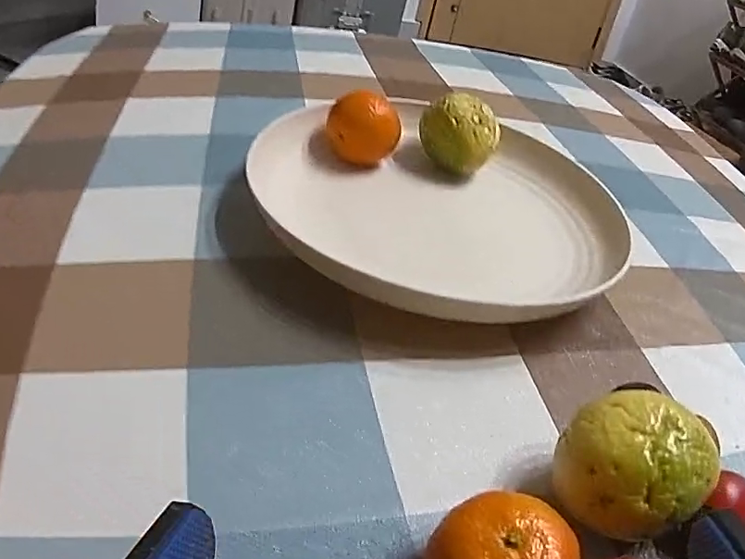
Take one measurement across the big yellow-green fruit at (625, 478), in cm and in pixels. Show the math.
Physical size ≈ 5.3 cm
Edge pixels: (591, 529), (676, 402)
Apparent size = √((676 − 591)² + (529 − 402)²) = 153 px
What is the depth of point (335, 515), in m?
0.187
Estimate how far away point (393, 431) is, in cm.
22.0
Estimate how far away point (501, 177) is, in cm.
38.8
